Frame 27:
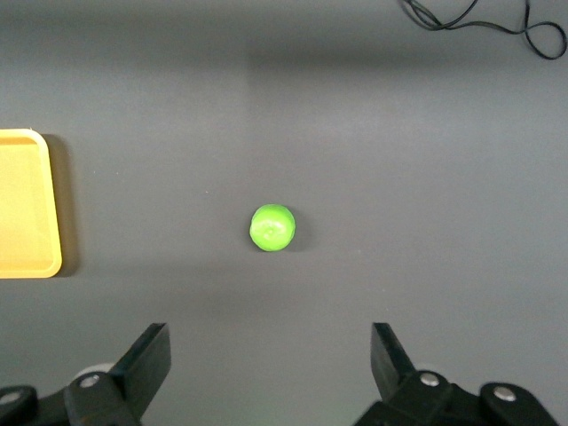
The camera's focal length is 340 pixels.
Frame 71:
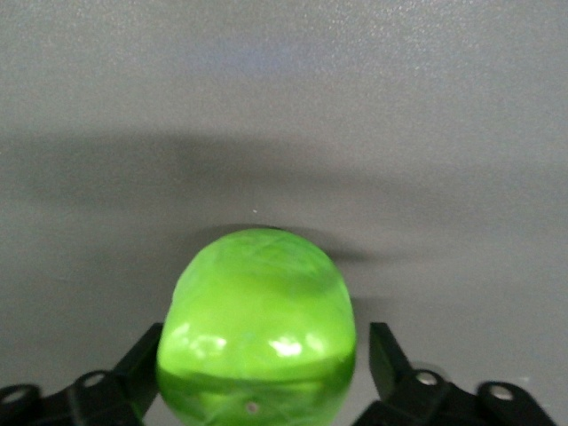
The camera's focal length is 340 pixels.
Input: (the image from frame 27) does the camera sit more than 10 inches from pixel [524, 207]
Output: Yes
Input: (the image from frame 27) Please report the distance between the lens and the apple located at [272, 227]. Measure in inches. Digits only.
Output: 21.6
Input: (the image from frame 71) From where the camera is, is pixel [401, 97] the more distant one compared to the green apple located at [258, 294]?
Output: Yes
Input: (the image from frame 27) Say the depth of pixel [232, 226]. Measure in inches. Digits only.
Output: 24.6
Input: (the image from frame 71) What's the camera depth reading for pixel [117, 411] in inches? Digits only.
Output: 3.4
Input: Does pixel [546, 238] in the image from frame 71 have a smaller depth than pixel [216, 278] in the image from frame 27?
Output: Yes
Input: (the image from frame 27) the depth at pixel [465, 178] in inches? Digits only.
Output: 23.4
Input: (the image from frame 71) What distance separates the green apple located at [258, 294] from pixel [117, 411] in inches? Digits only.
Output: 1.9
